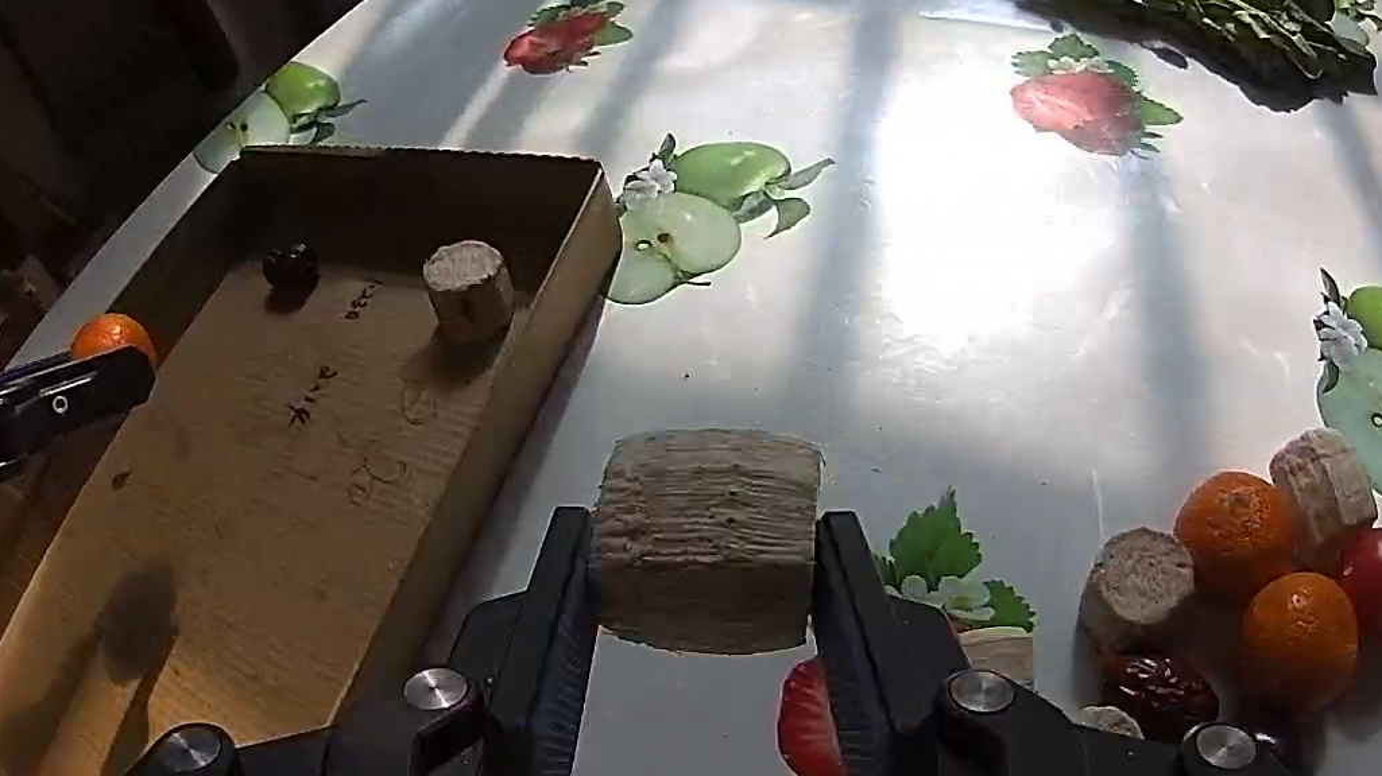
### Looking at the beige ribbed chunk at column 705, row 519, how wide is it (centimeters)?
2.8 centimeters

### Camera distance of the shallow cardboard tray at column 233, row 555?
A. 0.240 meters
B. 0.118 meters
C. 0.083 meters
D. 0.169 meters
A

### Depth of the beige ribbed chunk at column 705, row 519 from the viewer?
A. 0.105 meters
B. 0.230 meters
A

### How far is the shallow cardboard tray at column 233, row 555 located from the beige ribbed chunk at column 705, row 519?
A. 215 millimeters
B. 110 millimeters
A

